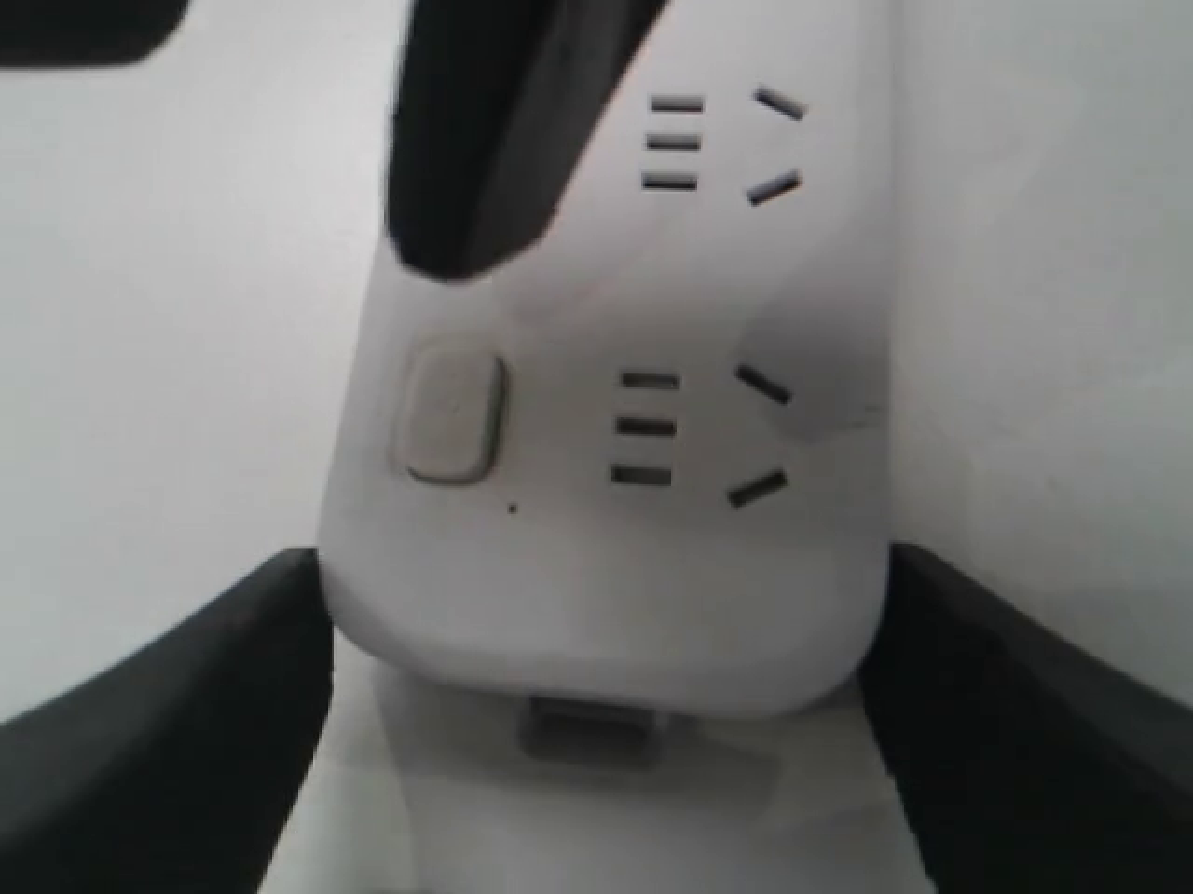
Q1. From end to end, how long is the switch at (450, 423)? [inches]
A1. 0.8

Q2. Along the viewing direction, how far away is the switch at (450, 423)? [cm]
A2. 11.7

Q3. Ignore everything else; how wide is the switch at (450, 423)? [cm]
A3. 1.3

